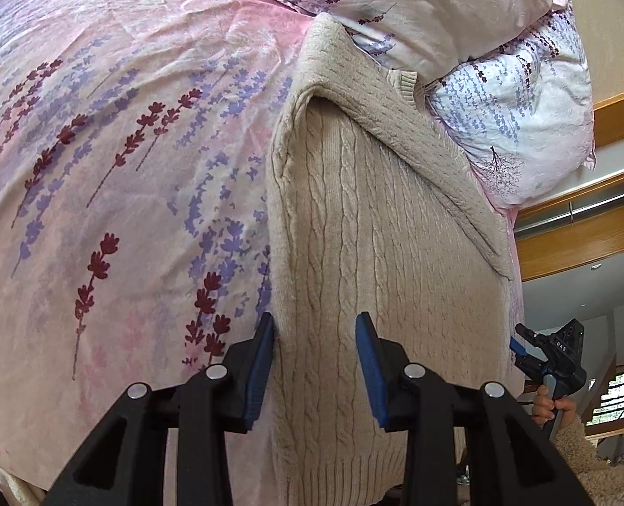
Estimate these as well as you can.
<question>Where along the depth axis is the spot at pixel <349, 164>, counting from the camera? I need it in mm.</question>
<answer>Somewhere near 180 millimetres.</answer>
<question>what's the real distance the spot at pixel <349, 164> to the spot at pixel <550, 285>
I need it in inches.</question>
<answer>Estimated: 85.2 inches.</answer>
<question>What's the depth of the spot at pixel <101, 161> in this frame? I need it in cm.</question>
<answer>Roughly 9.1 centimetres from the viewpoint.</answer>
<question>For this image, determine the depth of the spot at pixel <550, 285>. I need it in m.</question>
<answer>Approximately 1.431 metres.</answer>
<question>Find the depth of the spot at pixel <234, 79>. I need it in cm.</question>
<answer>Close to 15.1 centimetres.</answer>
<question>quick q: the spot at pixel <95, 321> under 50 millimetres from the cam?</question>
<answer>no</answer>
